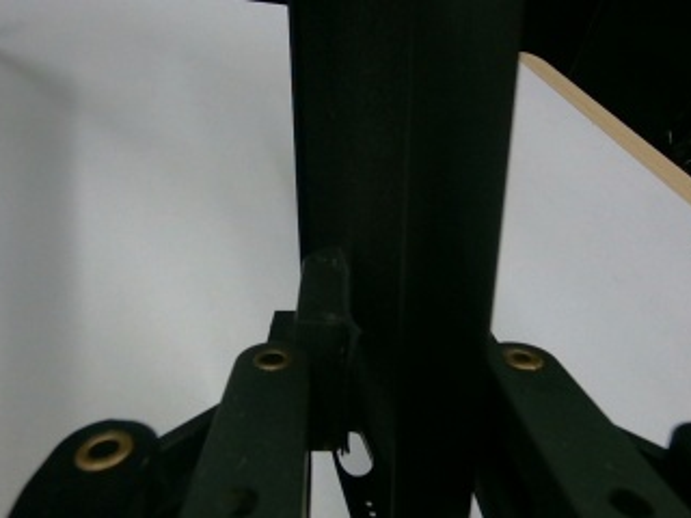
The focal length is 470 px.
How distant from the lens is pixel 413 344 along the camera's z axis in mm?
62

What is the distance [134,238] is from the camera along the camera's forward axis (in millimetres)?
221

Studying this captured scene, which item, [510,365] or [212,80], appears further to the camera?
[212,80]

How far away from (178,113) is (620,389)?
297mm

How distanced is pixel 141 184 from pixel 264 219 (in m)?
0.068

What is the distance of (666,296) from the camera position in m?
0.290

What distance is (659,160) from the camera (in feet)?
1.567

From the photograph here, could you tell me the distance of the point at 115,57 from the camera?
331 mm

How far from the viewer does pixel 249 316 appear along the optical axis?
0.206 metres

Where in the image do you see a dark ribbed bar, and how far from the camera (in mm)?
(394, 162), 59 mm

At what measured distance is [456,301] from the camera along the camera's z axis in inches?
2.37

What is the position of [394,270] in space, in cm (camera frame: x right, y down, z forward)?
(0.6, 0.2, 6.3)

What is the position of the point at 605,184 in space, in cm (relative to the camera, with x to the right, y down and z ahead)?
(20.3, -5.8, 37.1)

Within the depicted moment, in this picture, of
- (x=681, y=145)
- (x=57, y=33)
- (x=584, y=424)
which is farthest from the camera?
(x=681, y=145)

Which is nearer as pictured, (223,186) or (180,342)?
(180,342)

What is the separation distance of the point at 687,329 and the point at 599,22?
139.7 cm

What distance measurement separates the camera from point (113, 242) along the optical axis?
0.710 ft

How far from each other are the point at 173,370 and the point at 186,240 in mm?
71
